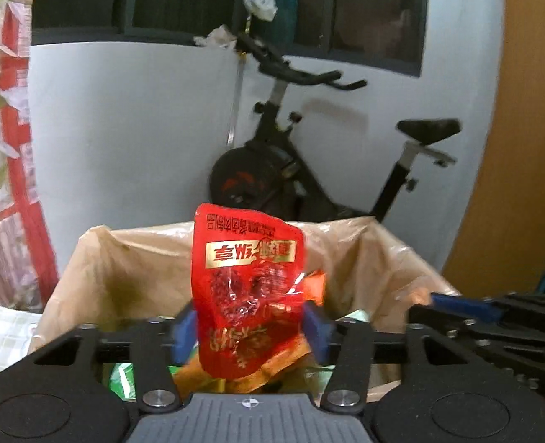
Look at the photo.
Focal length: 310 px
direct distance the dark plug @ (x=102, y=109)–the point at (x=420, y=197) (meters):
not found
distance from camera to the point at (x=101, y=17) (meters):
0.9
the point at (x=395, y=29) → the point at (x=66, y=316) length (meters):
1.6
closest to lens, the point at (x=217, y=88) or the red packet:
red packet
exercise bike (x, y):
(x=299, y=175)
